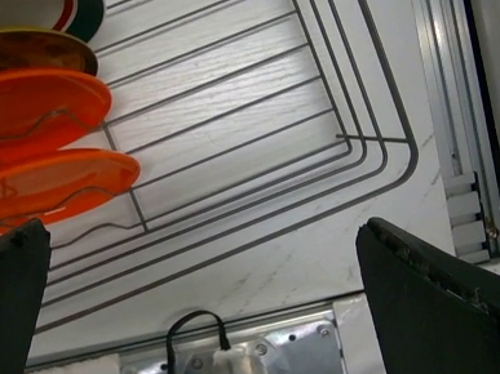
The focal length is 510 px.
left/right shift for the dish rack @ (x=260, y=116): right by 51 mm
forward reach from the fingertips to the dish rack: 243 mm
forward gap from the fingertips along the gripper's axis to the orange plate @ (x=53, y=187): 142 mm
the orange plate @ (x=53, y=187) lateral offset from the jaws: left by 107 mm
